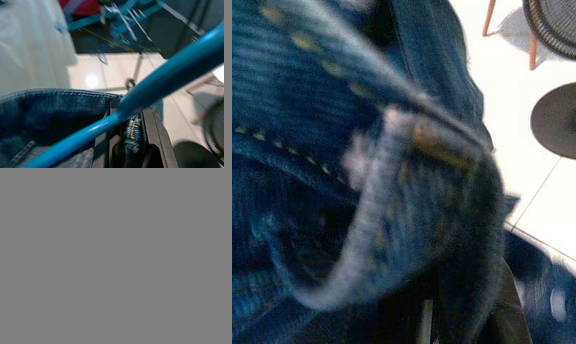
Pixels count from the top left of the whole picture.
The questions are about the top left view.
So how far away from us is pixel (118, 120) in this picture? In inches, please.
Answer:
Around 2.6 inches.
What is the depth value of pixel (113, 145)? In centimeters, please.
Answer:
It's roughly 6.9 centimeters from the lens.
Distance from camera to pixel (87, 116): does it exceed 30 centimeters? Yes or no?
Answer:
no
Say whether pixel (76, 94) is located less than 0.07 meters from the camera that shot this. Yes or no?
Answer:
no
